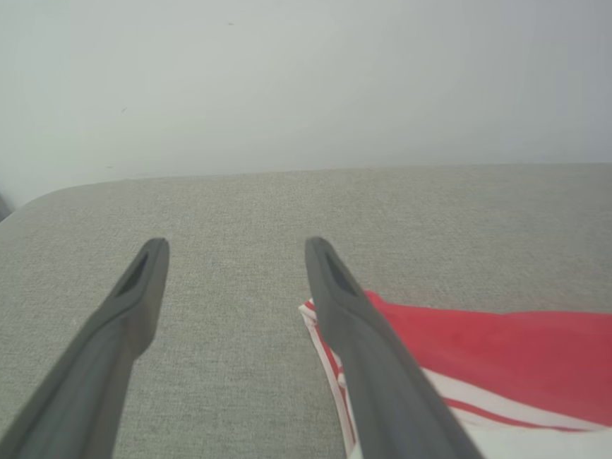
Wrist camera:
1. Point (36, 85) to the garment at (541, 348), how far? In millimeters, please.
763 millimeters
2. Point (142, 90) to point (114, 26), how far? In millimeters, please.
103 millimeters
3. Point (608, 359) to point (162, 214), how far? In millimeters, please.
363 millimeters
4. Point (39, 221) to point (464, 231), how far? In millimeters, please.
445 millimeters
